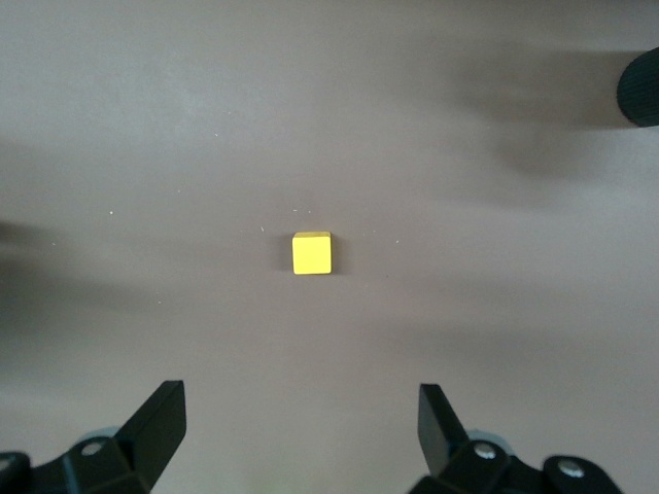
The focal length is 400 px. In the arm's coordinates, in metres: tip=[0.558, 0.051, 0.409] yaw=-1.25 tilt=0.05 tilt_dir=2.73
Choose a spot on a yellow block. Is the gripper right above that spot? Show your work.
Yellow block: at (312, 246)
Where the gripper would land: (331, 251)
Error right in the picture ≈ -0.024 m
Error up in the picture ≈ 0.007 m
Picture right, in the arm's axes = (cos(yaw), sin(yaw)) = (cos(-1.25), sin(-1.25)) = (0.315, -0.949)
Picture up, in the arm's axes = (-sin(yaw), cos(yaw)) = (0.949, 0.315)
Move = error right × picture right + error up × picture up = -0.024 × (0.315, -0.949) + 0.007 × (0.949, 0.315) = (-0.001, 0.025) m
New position = tip + move = (0.558, 0.051) + (-0.001, 0.025) = (0.557, 0.076) m
Distance to move = √((-0.001)² + 0.025²) = 0.025 m
Lined up (within 0.02 m)? 0.025 ≥ 0.02, so no
